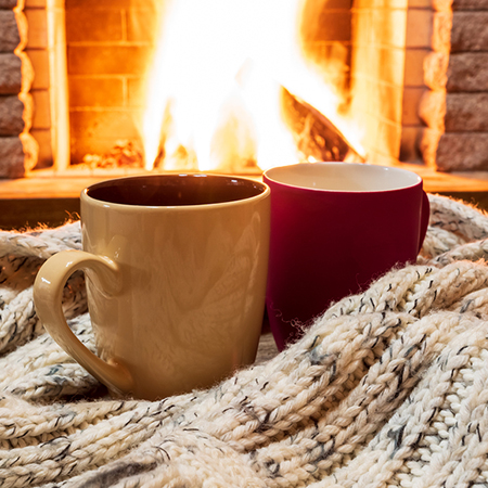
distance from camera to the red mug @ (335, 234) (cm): 47.3
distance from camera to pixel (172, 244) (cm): 42.5
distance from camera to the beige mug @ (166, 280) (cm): 42.9
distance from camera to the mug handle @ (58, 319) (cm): 42.6
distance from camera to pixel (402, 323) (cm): 43.0
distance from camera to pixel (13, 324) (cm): 50.6
